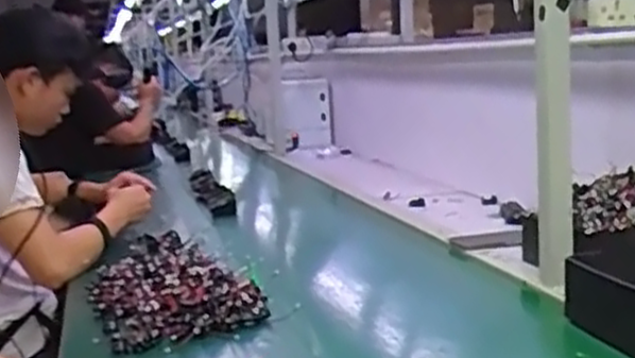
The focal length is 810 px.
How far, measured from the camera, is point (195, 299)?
1.143 m

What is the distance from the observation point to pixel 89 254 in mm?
1533

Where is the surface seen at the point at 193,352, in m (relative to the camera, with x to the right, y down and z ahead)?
(-0.162, 0.227, 1.065)

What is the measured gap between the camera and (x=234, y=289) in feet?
3.867

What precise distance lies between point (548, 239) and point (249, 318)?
475 mm

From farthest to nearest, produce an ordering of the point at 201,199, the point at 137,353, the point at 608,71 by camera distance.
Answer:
the point at 201,199 > the point at 608,71 > the point at 137,353

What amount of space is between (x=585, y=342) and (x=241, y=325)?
1.572ft

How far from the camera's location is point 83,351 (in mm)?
1116

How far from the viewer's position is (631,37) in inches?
52.33

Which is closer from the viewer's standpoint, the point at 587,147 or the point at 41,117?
the point at 587,147

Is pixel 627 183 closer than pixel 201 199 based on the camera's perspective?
Yes

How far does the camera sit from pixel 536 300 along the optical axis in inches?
52.41

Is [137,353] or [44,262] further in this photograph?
[44,262]

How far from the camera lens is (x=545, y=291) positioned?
1244mm

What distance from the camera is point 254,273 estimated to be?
49.60 inches

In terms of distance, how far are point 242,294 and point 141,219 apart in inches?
22.90

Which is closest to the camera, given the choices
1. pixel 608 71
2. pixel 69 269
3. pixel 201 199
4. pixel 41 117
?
pixel 608 71

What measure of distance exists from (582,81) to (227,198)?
98.2 cm

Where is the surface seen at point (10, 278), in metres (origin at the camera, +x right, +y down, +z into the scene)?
(-0.566, 0.184, 1.510)

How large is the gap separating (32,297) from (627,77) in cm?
115.3

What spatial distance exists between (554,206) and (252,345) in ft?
1.657

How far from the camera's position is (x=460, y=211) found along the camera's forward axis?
203.9cm

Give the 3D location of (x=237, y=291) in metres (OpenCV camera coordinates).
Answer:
(-0.116, 0.163, 1.176)
